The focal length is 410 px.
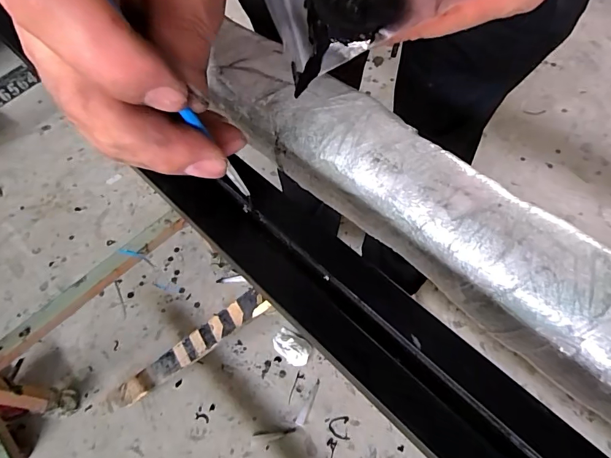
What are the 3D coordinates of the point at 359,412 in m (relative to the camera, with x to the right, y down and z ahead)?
(0.116, 0.393, 0.864)

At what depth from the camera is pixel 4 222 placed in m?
1.174

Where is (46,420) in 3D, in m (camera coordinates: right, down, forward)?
(-0.574, 0.425, 0.900)

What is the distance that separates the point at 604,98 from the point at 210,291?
134.6 cm

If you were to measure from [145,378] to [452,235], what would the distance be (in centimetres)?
78.0

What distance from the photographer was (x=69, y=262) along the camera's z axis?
43.12 inches

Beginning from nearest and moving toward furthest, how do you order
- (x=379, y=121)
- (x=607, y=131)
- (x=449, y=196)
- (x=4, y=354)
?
(x=449, y=196), (x=379, y=121), (x=4, y=354), (x=607, y=131)

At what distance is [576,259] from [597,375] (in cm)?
5.0

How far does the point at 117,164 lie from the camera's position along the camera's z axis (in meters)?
1.240

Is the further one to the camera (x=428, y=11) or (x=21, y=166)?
(x=21, y=166)

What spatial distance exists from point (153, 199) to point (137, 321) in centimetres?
35.8

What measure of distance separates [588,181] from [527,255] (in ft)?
3.801

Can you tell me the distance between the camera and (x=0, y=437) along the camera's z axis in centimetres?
61.3

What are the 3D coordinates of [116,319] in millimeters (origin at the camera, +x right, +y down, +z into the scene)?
(-470, 227, 1011)

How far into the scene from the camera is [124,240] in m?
1.125

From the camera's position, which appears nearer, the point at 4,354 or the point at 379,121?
the point at 379,121

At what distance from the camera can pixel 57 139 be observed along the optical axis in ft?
4.306

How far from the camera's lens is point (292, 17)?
202 mm

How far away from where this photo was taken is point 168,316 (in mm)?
999

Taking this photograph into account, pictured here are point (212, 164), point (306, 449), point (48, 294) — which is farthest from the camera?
point (48, 294)

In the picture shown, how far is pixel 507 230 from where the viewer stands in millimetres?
195

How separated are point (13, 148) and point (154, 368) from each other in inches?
38.88

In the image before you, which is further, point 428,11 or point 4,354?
point 4,354
